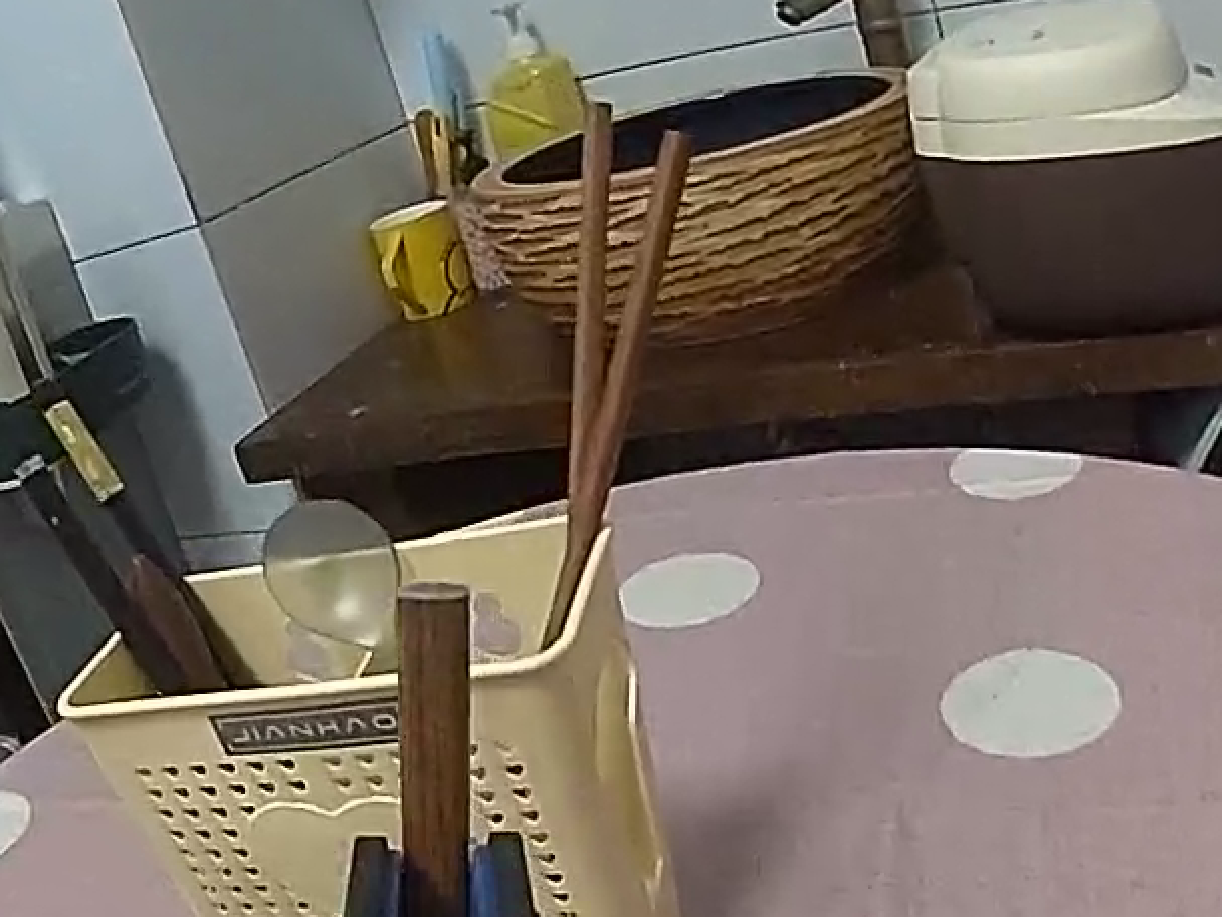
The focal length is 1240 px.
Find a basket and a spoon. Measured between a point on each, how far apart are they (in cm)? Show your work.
Basket: at (256, 789), depth: about 31.0 cm
Spoon: at (334, 572), depth: about 33.3 cm
Difference across the image: about 5.8 cm
Depth difference = 33.3 - 31.0 = 2.3 cm
Total distance = sqrt(difference across the image^2 + depth difference^2) = sqrt(5.8^2 + 2.3^2) = 6.2 cm
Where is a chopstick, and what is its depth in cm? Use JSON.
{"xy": [435, 616], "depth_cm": 11.5}
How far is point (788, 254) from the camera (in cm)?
83.1
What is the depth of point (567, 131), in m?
1.20
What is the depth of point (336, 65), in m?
1.21
